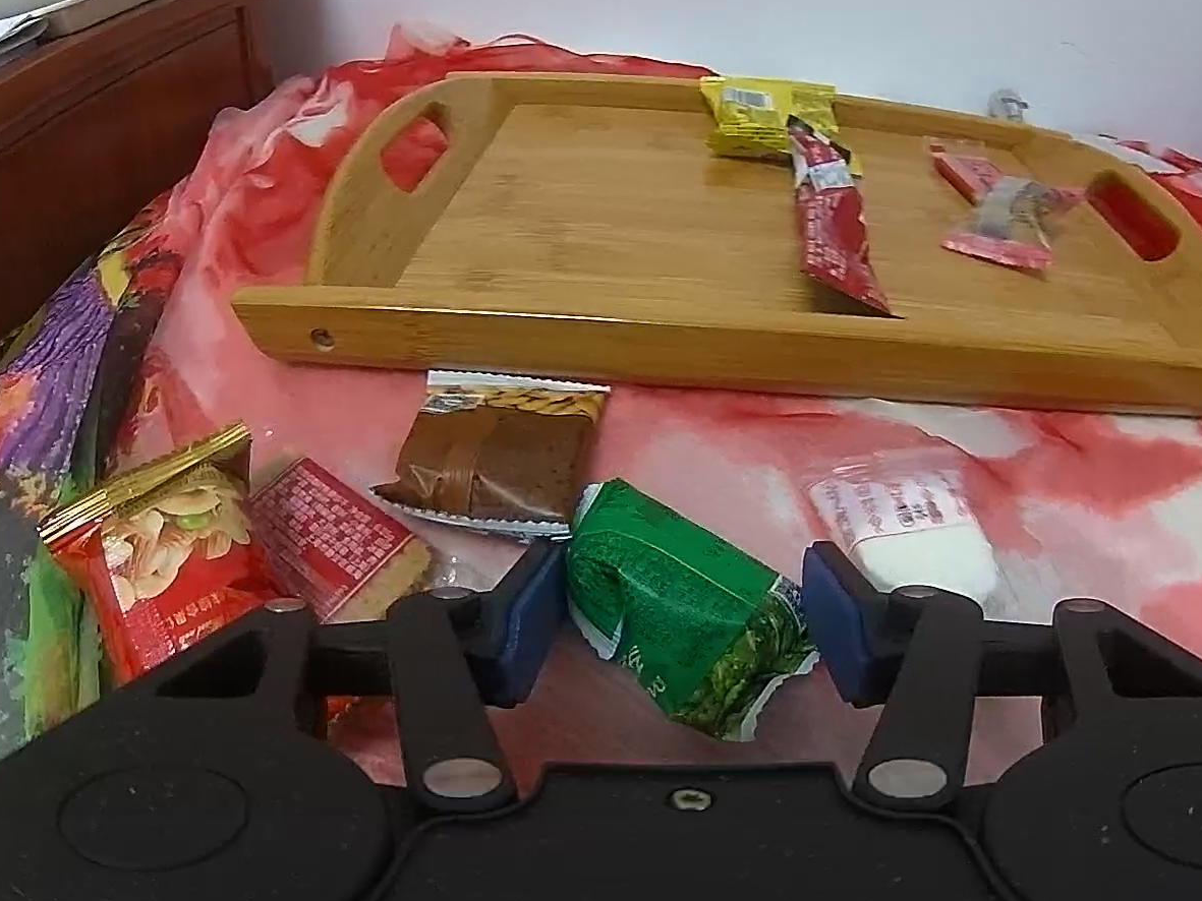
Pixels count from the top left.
Could a parallel gripper set to 16 millimetres close around the green snack packet @ (674, 603)?
no
What's your best estimate of how long the green snack packet @ (674, 603) is? Measure in millimeters.
47 millimetres.
how far between the wooden tray @ (578, 236) and the green snack packet @ (674, 603)
Measure in millimeters.
Around 184 millimetres.
